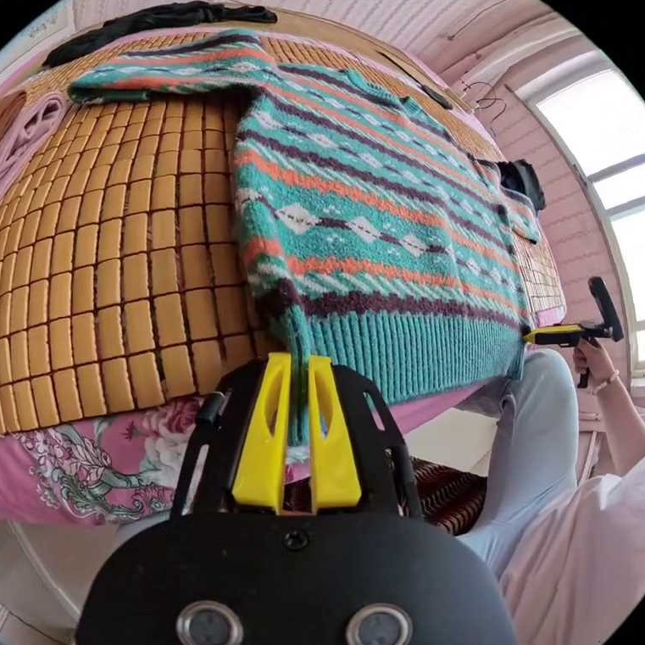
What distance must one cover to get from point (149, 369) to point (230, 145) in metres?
0.285

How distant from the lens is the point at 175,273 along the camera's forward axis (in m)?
0.194

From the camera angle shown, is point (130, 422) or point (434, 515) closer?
point (130, 422)

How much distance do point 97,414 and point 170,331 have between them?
0.341 feet

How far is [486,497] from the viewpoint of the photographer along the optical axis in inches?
13.14

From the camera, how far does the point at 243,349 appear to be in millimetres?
207

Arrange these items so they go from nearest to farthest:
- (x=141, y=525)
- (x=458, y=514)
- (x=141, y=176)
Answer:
(x=141, y=525) < (x=141, y=176) < (x=458, y=514)

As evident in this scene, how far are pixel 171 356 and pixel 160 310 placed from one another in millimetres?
43

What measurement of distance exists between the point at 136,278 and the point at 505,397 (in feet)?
2.432

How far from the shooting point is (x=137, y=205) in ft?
0.614

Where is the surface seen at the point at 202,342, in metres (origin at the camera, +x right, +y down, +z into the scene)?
(-0.105, 0.016, 0.192)

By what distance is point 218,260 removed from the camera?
21.4cm

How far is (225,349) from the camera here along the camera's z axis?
0.201 metres

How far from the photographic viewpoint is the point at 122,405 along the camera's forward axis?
151mm

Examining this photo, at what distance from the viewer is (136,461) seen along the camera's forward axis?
0.490 feet

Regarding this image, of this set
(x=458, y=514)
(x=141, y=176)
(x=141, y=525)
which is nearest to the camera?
(x=141, y=525)

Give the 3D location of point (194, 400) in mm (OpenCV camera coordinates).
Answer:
(-111, 66, 181)

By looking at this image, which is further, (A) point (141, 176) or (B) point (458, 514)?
(B) point (458, 514)

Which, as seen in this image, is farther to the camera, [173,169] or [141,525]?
[173,169]

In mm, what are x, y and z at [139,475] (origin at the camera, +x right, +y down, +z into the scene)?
(-169, 136, 148)

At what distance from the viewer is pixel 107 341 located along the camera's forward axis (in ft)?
0.512

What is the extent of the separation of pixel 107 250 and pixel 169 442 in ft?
0.639

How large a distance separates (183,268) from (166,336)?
66 millimetres
